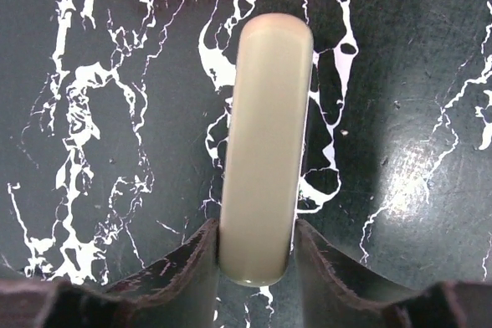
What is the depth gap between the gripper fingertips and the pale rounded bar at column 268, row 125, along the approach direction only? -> 20 mm
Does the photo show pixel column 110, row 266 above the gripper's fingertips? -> nope
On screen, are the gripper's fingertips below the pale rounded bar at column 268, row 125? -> yep
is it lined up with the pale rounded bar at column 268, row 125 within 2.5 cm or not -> nope
